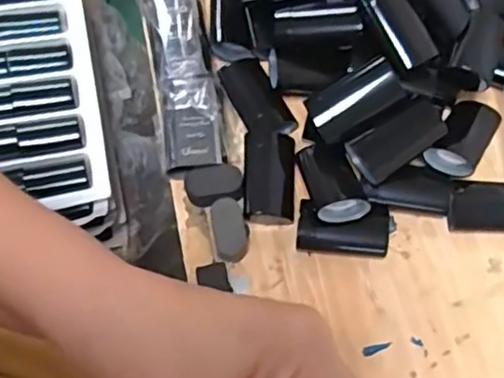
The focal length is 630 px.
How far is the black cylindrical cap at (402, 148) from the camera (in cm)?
40.6
